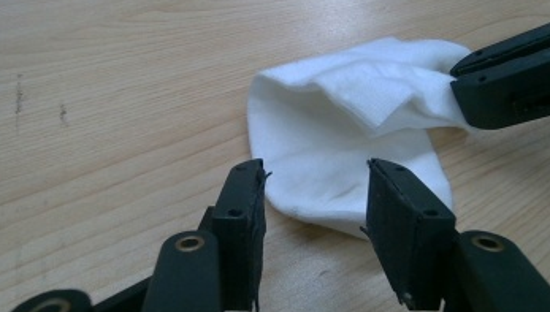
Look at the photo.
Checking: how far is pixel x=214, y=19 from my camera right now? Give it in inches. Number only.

8.1

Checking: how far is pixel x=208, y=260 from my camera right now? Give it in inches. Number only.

2.4

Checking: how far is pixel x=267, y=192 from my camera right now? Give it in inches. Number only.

5.0

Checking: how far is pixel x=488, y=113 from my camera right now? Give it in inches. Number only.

5.0

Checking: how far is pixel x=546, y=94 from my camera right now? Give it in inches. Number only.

4.6

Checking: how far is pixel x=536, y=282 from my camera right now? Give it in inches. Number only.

2.1

